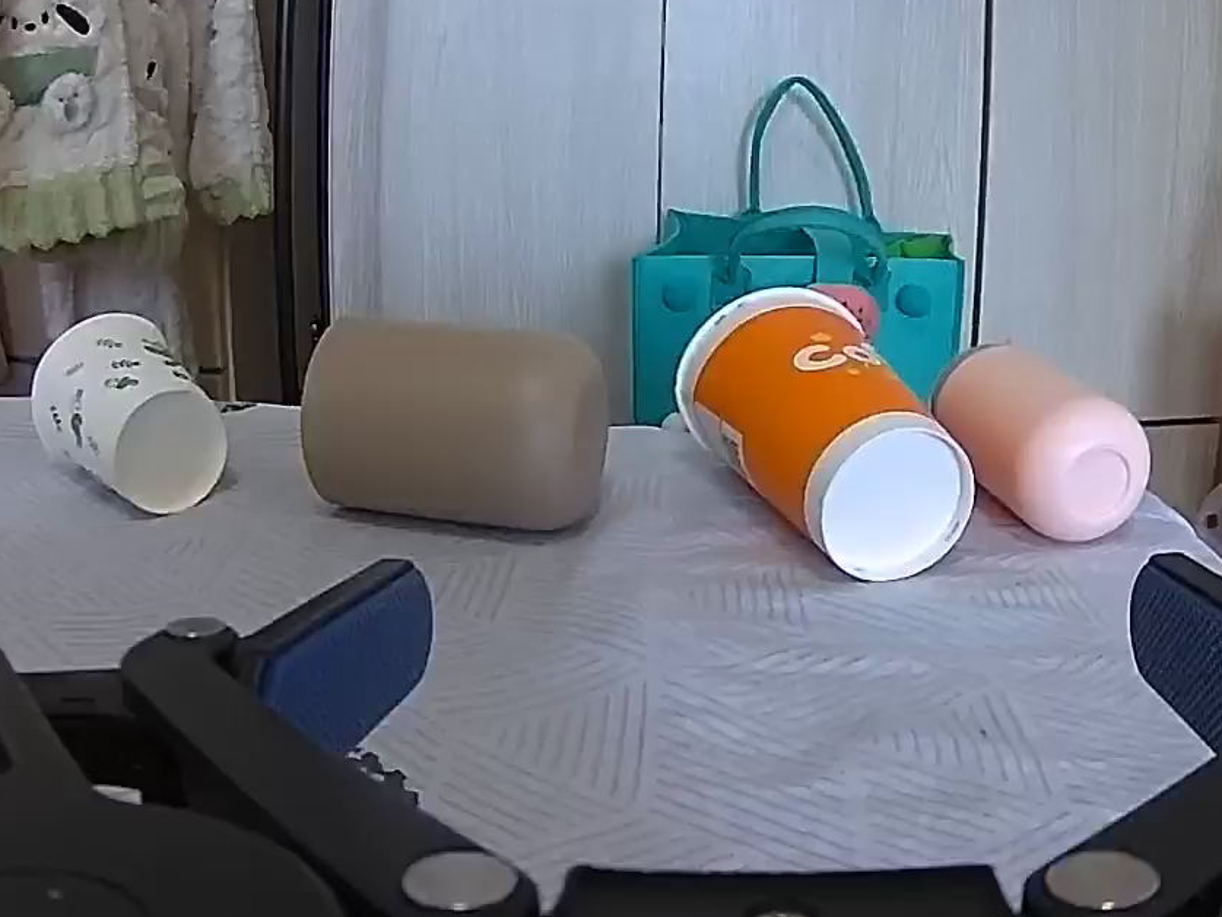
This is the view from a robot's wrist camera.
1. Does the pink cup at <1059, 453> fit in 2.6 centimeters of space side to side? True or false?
false
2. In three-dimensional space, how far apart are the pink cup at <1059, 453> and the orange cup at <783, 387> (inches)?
Between the pink cup at <1059, 453> and the orange cup at <783, 387>, the distance is 4.2 inches.
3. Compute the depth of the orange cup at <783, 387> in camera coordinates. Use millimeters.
The orange cup at <783, 387> has a depth from the camera of 408 millimeters.
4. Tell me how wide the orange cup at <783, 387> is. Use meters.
For the orange cup at <783, 387>, the width is 0.067 meters.
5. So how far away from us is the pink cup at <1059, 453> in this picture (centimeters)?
Looking through the camera, the pink cup at <1059, 453> is about 39.8 centimeters away.
